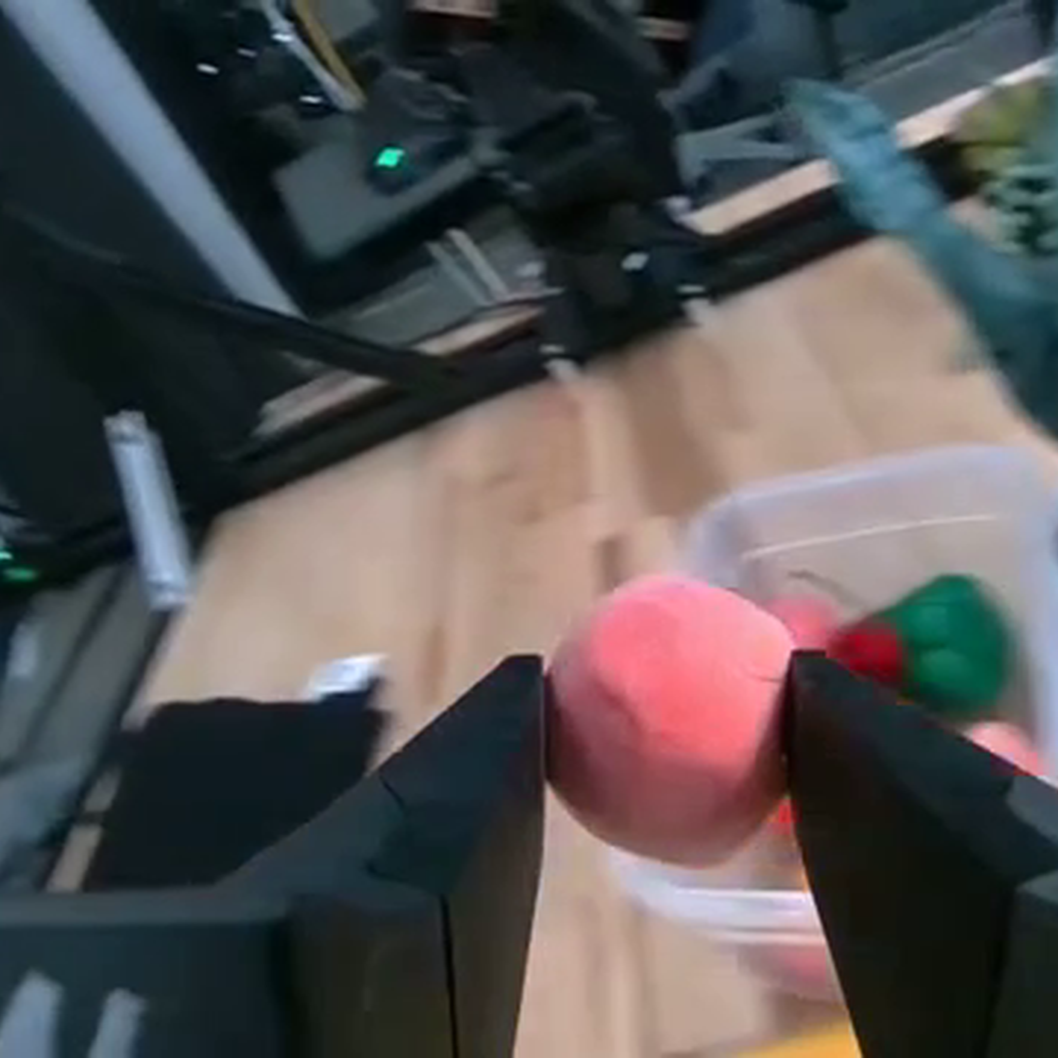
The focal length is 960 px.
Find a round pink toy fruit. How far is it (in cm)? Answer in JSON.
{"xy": [671, 715], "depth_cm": 9.6}
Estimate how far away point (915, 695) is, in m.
0.34
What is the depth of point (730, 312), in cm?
66.5
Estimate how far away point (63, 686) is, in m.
2.47
